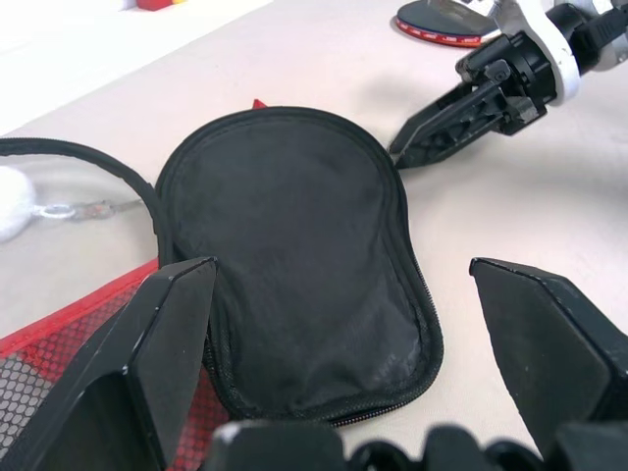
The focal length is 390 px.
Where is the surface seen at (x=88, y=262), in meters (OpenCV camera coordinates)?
(-0.142, 0.016, 0.243)

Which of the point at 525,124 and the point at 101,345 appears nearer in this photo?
the point at 101,345

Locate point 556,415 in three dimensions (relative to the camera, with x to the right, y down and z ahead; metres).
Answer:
(0.044, 0.032, 0.069)

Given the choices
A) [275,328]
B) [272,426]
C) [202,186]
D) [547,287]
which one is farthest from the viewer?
[202,186]

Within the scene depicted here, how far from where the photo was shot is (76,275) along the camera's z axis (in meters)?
0.24

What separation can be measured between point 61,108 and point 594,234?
0.48 m

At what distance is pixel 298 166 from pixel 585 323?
230mm

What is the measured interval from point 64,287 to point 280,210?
5.47 inches

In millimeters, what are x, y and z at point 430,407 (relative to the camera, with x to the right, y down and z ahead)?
(54, 79, 179)

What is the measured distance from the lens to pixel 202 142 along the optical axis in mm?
295

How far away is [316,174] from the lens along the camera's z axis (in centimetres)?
27.4

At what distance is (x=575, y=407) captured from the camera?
0.214 ft

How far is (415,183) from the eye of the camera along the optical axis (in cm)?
27.9

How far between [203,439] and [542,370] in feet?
0.49

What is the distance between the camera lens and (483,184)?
0.28 m

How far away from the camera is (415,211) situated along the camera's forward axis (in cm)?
26.2

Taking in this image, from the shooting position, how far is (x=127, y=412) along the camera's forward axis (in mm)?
61

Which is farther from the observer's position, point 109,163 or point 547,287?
point 109,163

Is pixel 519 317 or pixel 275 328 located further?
pixel 275 328

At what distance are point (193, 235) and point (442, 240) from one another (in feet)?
0.51

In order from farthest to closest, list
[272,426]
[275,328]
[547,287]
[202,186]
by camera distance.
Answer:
[202,186] → [275,328] → [547,287] → [272,426]

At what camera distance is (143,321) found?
6.7cm

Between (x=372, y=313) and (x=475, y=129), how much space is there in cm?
13.9
